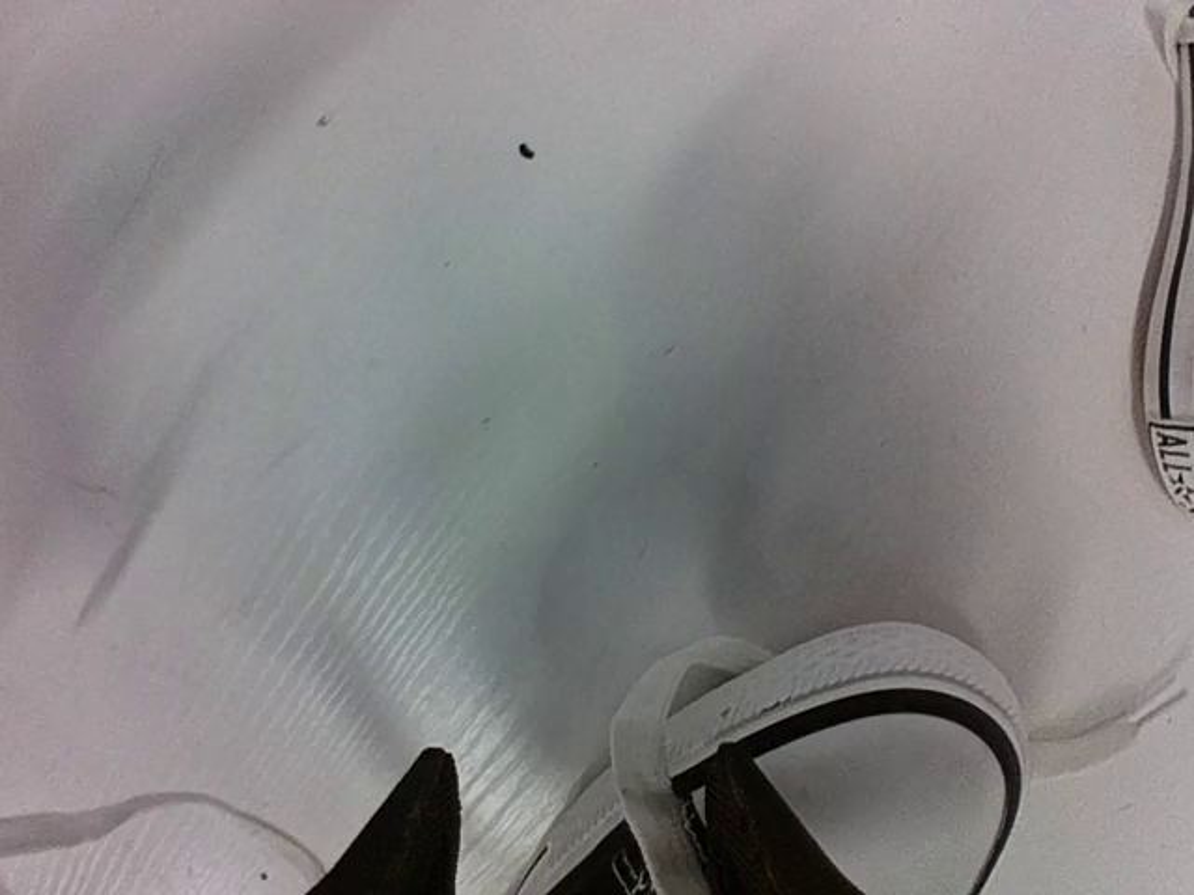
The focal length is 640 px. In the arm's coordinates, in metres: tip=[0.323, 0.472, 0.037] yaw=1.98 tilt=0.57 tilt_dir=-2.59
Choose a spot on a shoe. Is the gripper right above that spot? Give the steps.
Shoe: pixel (851, 763)
Spot straight below the gripper: (608, 716)
Offset right in the image ≈ 0.047 m
Offset up in the image ≈ -0.007 m
Image right, in the arm's axes = (cos(yaw), sin(yaw)) = (cos(1.98), sin(1.98)) = (-0.398, 0.917)
Image up, in the arm's axes = (-sin(yaw), cos(yaw)) = (-0.917, -0.398)
Move = offset right × image right + offset up × image up = 0.047 × (-0.398, 0.917) + (-0.007) × (-0.917, -0.398) = (-0.012, 0.046) m
Target = tip + move = (0.323, 0.472) + (-0.012, 0.046) = (0.311, 0.518) m
Distance to move = √((-0.012)² + 0.046²) = 0.048 m
Lined up (within 0.02 m)? 0.048 ≥ 0.02, so no
